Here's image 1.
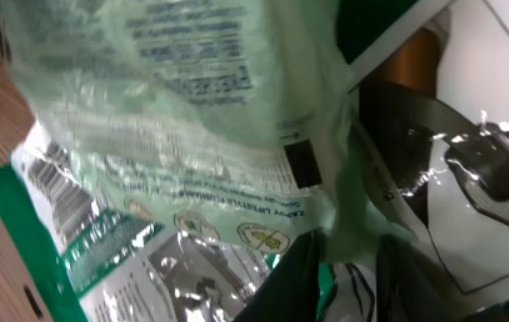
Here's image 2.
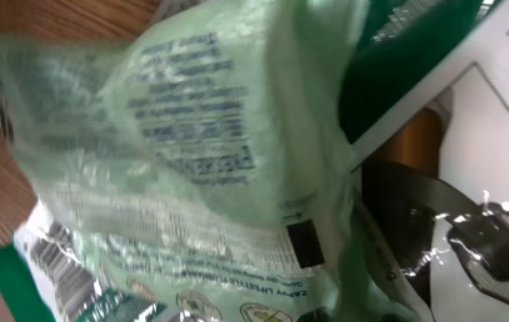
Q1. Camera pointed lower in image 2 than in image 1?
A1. No.

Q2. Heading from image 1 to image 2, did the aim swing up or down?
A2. Up.

